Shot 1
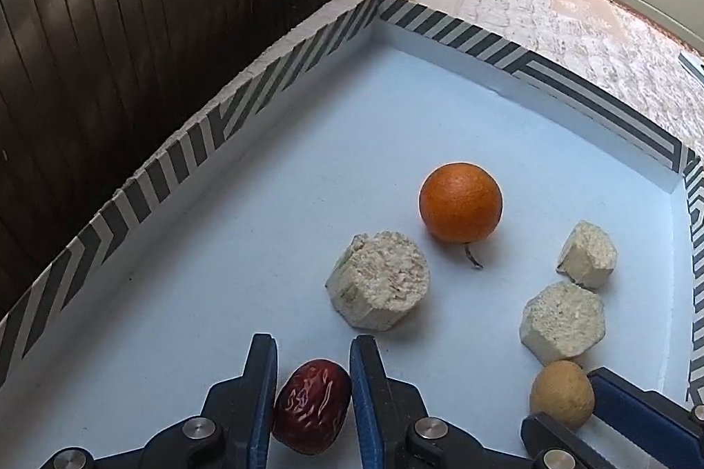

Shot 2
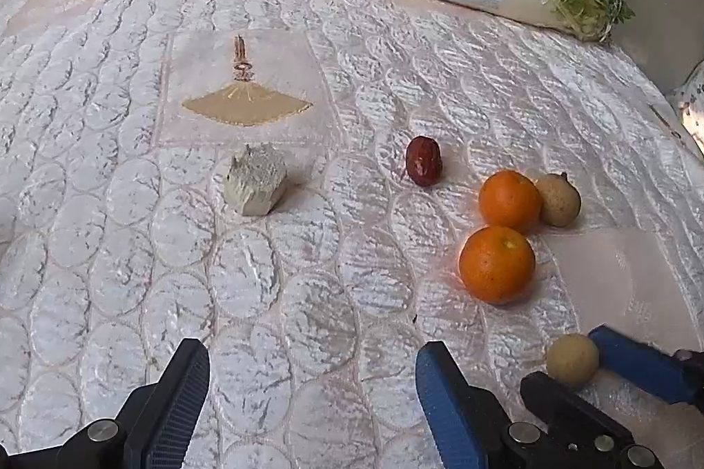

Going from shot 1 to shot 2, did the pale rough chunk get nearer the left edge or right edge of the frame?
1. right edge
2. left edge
2
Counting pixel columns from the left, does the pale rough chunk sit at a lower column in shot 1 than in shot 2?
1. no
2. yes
1
